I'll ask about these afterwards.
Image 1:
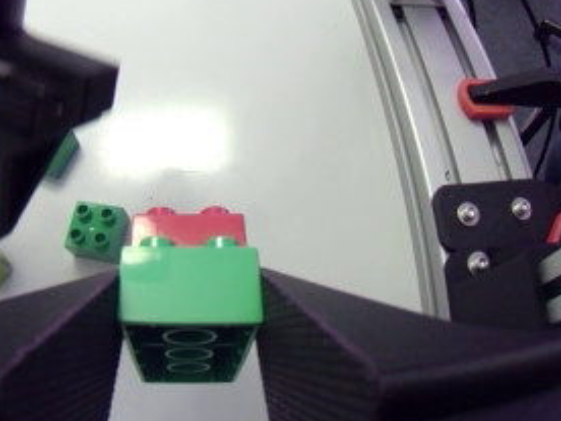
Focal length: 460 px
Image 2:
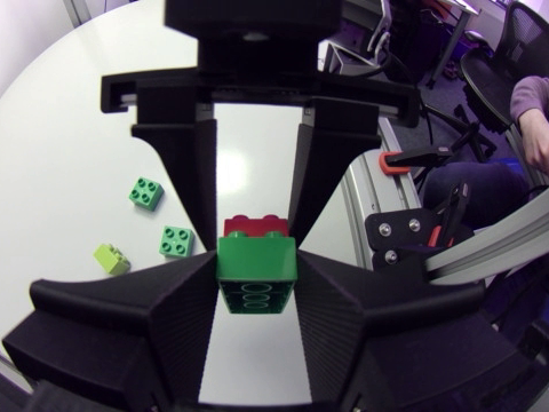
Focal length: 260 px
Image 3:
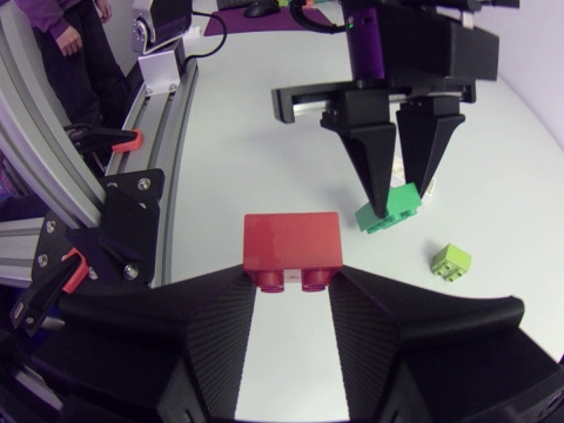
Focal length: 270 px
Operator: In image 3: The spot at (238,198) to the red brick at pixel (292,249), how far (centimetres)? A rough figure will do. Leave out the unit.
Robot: 21
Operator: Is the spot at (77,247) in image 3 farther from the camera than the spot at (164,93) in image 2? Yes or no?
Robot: yes
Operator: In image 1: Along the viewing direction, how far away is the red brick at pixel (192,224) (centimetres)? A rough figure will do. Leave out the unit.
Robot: 13
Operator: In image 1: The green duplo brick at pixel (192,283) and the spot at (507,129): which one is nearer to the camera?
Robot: green duplo brick at pixel (192,283)
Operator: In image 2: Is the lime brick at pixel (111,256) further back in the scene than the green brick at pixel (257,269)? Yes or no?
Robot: yes
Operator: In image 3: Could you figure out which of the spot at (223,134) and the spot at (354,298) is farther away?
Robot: spot at (223,134)
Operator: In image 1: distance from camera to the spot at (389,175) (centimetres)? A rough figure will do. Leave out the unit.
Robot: 31
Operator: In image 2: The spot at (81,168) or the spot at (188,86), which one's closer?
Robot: spot at (188,86)
